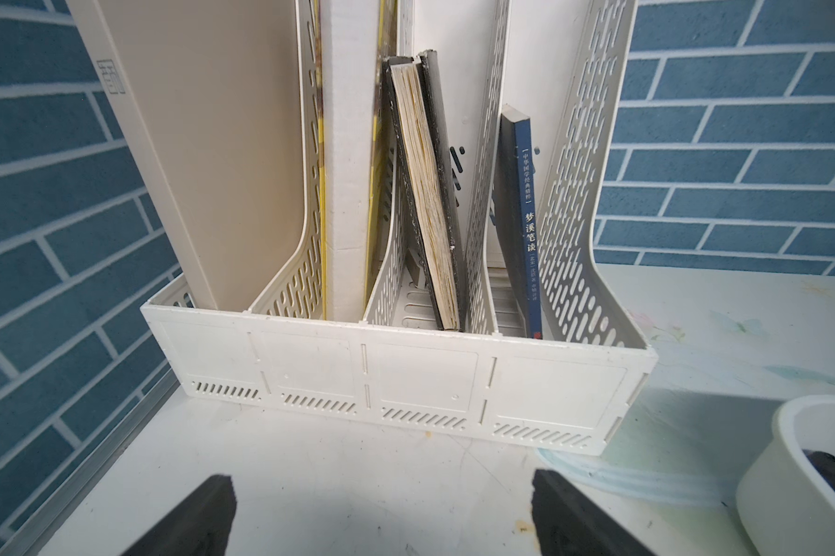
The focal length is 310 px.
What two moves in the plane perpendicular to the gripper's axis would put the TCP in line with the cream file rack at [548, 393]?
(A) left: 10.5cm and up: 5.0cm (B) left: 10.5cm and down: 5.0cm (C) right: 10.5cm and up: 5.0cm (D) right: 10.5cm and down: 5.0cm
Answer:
D
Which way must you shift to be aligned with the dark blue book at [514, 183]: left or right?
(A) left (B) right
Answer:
B
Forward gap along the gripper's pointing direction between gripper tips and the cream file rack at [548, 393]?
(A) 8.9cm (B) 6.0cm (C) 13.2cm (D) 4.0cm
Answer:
A
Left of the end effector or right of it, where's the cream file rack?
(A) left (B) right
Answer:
B
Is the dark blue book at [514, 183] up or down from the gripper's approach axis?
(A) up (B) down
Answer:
A
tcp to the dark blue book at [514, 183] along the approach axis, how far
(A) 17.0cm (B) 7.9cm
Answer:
A
